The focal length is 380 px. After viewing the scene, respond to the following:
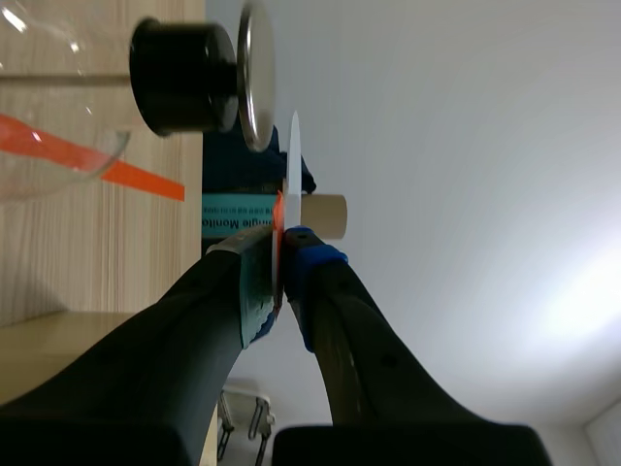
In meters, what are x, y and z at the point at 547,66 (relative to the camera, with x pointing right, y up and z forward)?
(0.514, 0.366, 0.834)

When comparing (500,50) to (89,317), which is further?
(500,50)

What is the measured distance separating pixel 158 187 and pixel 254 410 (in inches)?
81.40

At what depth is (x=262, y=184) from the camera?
589 millimetres

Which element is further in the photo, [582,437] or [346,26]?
[582,437]

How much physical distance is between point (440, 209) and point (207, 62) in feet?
3.585

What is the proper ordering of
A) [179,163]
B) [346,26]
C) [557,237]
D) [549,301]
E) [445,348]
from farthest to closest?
[445,348] > [549,301] > [557,237] > [346,26] > [179,163]

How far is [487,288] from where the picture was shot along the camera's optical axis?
4.594 ft

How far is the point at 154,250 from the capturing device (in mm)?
384

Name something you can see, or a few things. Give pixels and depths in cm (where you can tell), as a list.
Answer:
- cap (254, 73): 11.8 cm
- paddle (293, 165)

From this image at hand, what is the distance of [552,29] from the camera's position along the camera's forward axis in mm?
782

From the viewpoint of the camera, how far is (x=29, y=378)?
15.8 cm

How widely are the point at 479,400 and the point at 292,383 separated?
3.423 feet

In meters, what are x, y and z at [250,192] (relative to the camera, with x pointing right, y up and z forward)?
(-0.102, 0.059, 0.590)

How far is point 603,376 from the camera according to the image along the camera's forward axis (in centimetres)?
183.3

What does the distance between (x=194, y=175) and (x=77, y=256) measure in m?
0.240

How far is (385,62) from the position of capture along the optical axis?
827 mm

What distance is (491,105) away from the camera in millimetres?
898
